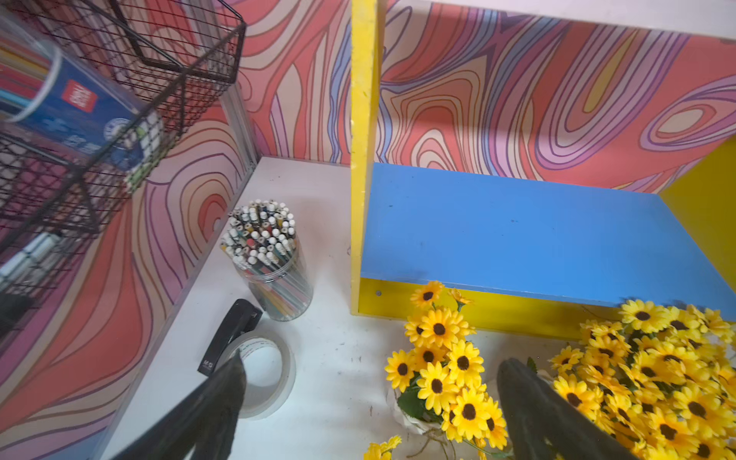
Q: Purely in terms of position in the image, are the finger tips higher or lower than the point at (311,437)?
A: Higher
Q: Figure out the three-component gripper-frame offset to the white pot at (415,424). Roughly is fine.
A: Right by 5 cm, down by 23 cm, forward by 10 cm
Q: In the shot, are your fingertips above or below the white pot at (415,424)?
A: Above
